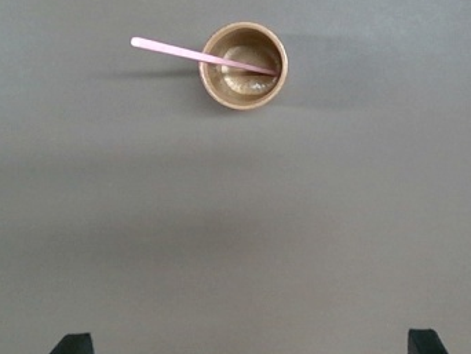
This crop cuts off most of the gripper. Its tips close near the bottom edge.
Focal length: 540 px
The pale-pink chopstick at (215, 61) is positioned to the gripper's left.
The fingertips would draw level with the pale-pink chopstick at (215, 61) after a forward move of 40.9 cm.
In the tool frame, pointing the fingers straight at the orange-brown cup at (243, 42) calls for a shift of 3.2 cm left and 12.4 cm up.
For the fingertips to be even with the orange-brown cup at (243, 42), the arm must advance 42.5 cm.
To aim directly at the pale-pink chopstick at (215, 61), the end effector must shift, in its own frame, up.
